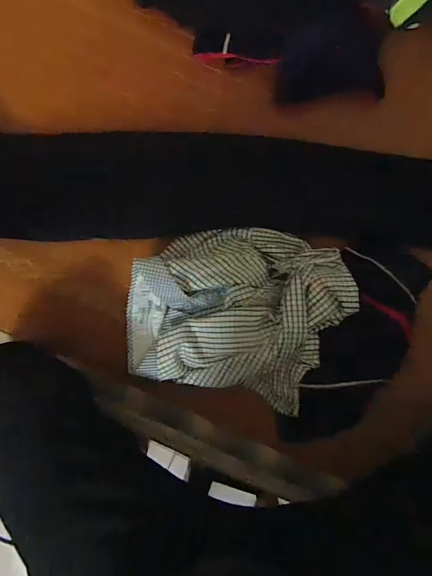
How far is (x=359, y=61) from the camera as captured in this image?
1.893ft

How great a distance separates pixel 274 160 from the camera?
67.4cm

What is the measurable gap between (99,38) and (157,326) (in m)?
0.45

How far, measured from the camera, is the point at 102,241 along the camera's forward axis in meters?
0.59

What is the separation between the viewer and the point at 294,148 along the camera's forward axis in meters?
0.66

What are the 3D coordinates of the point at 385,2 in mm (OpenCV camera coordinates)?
(243, -409, 525)

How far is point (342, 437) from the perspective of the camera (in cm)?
54.5

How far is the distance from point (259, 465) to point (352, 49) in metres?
0.66

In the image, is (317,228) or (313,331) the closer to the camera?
(313,331)

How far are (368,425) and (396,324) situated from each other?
0.16 meters

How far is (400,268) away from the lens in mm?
598

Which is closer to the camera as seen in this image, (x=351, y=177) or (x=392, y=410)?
(x=392, y=410)

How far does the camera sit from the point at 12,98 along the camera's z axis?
1.824 feet

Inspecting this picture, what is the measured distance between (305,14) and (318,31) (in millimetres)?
32

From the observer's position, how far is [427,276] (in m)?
0.56

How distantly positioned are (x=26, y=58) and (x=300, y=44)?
1.396ft

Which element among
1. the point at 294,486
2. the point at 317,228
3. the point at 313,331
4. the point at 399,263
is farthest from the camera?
the point at 317,228

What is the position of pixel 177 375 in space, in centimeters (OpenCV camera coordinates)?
(-5.6, 12.7, 53.0)

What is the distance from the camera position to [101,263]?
580mm

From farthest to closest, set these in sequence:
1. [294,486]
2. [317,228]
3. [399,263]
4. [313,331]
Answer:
[317,228]
[399,263]
[294,486]
[313,331]

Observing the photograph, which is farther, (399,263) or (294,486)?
(399,263)

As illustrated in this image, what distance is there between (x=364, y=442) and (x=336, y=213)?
38.3 cm

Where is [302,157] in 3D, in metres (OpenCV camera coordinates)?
(0.155, -0.236, 0.661)
